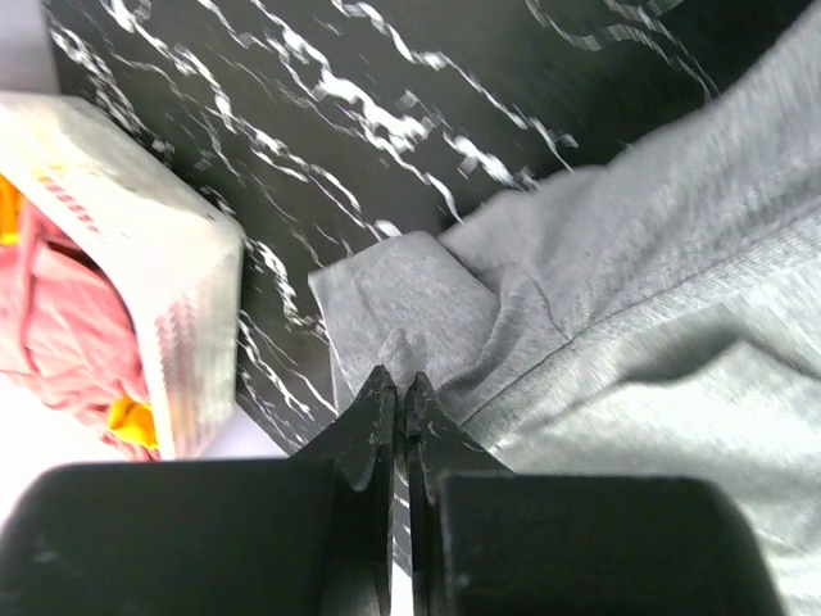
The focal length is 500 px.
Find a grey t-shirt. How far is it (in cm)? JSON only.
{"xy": [629, 368], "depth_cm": 21.0}
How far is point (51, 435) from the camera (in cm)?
52.5
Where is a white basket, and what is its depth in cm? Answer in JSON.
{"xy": [169, 250], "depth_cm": 30.9}
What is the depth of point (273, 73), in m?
0.267
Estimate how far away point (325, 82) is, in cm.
24.9
